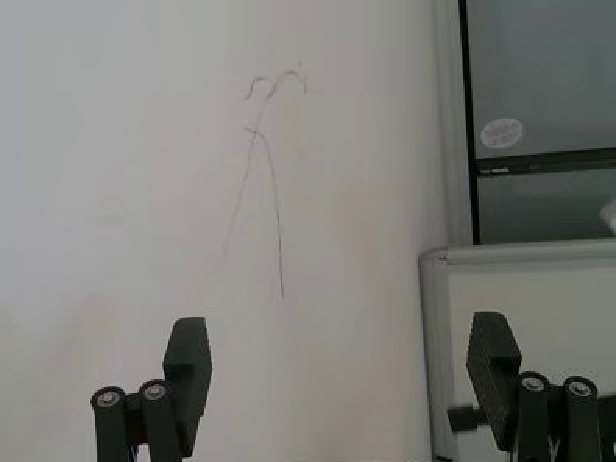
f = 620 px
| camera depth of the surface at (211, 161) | 33.8 centimeters |
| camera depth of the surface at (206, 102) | 33.4 centimeters |
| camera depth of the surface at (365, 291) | 62.6 centimeters |
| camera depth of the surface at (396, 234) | 76.8 centimeters |
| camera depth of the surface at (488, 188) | 132.3 centimeters |
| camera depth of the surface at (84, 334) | 23.7 centimeters |
